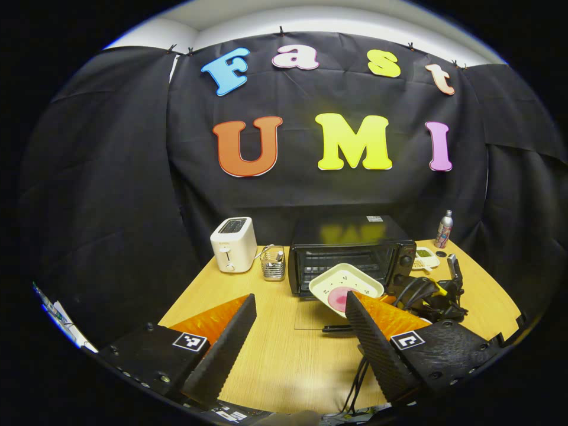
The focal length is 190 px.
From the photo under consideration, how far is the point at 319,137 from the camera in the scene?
0.74m

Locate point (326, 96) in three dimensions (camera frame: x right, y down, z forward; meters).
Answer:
(0.172, -0.596, 0.678)

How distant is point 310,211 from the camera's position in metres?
0.80

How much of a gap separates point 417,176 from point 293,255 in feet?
2.38

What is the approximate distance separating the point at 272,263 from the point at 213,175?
514 millimetres

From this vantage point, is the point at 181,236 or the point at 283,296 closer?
the point at 283,296

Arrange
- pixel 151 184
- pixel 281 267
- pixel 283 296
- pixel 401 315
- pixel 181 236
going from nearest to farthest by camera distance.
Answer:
pixel 401 315 < pixel 283 296 < pixel 281 267 < pixel 151 184 < pixel 181 236

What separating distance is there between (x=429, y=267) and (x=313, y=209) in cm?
53.9

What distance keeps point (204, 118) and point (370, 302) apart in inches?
37.37

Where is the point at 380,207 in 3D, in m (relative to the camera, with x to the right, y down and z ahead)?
(0.432, -0.028, 0.768)

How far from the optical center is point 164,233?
726 millimetres

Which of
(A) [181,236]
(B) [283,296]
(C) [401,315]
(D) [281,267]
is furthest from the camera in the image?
(A) [181,236]

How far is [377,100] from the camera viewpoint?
647 millimetres

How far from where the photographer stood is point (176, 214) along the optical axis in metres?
0.78

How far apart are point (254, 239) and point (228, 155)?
1.401 ft

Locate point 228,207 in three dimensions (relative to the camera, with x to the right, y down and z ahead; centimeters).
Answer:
(-25.1, -3.0, 83.1)

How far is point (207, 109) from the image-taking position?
71.7 cm

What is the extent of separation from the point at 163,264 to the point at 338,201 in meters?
0.86

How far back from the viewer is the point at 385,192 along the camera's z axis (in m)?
0.75

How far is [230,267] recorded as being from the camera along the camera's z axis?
59.2cm

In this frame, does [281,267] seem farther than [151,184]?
No

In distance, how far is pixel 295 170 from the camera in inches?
30.75

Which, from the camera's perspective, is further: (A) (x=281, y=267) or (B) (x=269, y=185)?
(B) (x=269, y=185)
